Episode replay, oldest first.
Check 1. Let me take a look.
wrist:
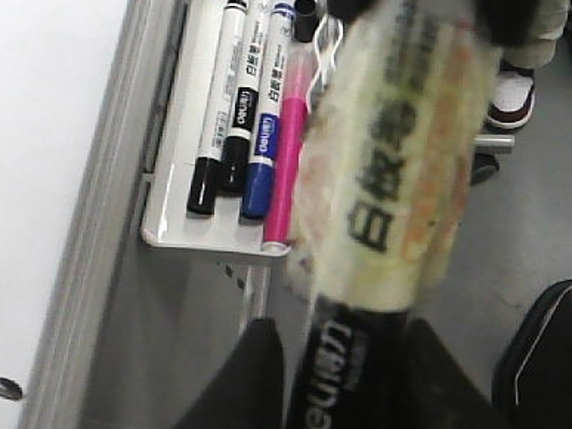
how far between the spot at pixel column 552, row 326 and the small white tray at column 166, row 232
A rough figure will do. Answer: 65 cm
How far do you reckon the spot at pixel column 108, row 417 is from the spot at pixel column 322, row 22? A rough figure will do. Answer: 26 cm
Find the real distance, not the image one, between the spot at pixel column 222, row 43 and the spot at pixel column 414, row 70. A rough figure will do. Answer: 38 cm
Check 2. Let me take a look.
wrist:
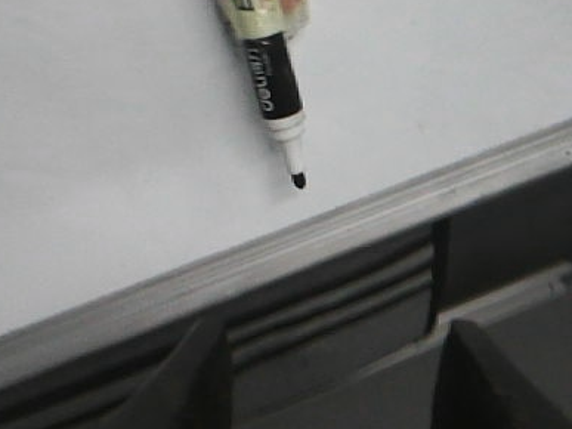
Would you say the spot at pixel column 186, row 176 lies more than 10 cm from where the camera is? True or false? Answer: True
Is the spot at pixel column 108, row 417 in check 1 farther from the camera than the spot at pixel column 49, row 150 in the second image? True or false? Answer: True
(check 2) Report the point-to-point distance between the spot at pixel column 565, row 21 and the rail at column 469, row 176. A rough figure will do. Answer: 7 cm
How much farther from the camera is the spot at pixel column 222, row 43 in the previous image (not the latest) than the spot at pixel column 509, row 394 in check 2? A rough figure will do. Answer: 36 cm
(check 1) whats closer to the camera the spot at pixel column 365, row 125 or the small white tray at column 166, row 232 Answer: The spot at pixel column 365, row 125
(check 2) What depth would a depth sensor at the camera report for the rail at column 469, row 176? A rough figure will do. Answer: 29 cm
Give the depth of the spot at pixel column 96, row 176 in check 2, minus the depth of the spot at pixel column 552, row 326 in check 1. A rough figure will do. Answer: -65 cm
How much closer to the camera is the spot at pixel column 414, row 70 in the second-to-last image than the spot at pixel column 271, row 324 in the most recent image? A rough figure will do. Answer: 37 cm
